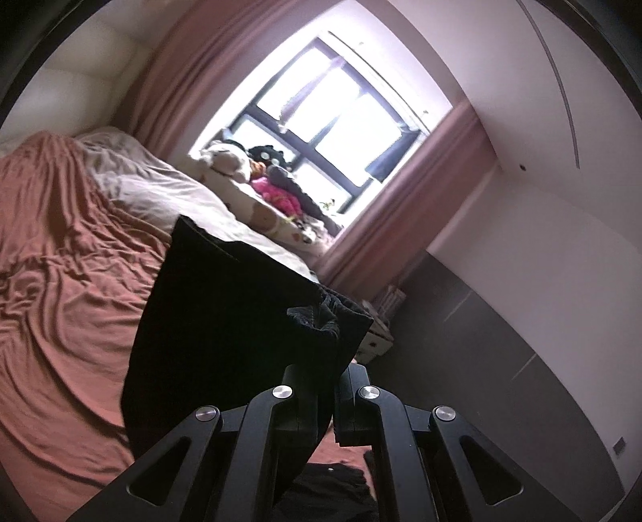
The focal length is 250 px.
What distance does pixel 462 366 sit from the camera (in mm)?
1385

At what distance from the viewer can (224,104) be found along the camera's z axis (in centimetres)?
111.8

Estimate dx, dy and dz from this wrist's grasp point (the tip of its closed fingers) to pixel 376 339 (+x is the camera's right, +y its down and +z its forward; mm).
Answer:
(416, 421, 1667)

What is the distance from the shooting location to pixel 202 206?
1051 mm

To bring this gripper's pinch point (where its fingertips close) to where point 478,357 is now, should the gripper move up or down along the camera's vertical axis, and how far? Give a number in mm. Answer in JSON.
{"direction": "down", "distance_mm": 486}

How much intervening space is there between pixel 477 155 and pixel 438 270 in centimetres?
102.5

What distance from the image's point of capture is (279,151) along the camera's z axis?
1956mm

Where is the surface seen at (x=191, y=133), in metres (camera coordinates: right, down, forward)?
(-0.764, -0.850, 1.130)

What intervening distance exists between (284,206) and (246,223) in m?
0.308

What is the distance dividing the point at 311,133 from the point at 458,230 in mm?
1536

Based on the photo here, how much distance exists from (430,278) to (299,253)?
1.076 metres

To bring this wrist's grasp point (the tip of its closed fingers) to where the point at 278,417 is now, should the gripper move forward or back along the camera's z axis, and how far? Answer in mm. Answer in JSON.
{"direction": "back", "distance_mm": 59}

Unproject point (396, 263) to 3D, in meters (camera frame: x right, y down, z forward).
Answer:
(0.566, -0.111, 1.815)

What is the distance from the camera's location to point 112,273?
1.673 ft

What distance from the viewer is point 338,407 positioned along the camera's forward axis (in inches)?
2.98

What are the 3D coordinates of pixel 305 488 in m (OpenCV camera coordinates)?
(-0.035, 0.450, 0.388)

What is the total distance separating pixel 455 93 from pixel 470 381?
6.646 ft

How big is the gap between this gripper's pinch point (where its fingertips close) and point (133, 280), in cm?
68.7

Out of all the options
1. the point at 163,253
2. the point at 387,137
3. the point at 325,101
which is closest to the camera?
the point at 163,253

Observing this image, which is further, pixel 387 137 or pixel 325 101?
pixel 387 137

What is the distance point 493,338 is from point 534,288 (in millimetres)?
465

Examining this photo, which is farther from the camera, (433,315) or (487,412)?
(433,315)

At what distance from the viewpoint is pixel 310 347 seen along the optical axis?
0.094 meters

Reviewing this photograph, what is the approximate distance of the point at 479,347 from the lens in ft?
4.476

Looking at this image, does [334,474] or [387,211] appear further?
[387,211]

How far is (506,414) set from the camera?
100.4 centimetres

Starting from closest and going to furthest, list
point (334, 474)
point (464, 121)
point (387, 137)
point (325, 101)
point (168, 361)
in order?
1. point (168, 361)
2. point (334, 474)
3. point (464, 121)
4. point (325, 101)
5. point (387, 137)
